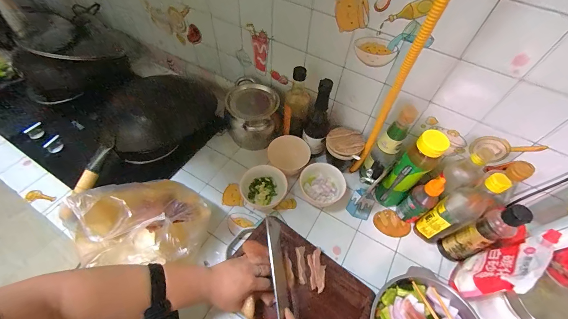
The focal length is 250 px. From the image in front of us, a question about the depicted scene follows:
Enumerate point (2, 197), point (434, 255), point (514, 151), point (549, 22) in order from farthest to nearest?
point (2, 197) → point (434, 255) → point (514, 151) → point (549, 22)

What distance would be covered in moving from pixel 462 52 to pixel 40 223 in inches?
92.75

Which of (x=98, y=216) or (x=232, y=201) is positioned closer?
(x=98, y=216)

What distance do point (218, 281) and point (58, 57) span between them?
2.639ft

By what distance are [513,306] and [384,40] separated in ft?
1.90

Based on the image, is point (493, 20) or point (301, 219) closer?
point (493, 20)

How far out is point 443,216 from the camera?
0.52m

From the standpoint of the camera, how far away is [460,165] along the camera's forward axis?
54.1cm

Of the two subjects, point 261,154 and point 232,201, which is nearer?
point 232,201

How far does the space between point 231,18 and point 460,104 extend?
568 millimetres

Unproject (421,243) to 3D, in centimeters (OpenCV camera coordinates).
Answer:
(33.7, 20.6, 61.4)

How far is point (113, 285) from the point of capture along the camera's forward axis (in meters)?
0.35

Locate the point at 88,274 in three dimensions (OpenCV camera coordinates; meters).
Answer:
(-0.260, 0.153, 0.336)

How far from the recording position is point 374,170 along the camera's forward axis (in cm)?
66.0

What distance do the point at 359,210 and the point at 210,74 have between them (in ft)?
2.22

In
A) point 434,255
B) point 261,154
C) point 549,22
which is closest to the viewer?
point 549,22

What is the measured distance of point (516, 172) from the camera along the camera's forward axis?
0.46 m

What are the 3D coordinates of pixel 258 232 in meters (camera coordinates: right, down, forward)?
(-0.059, 0.171, 0.588)

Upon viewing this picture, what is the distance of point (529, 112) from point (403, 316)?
17.74 inches

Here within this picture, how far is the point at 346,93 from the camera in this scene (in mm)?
631

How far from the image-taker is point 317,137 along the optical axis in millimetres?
679

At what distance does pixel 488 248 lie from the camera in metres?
0.53

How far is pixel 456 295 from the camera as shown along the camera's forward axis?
51.5 cm
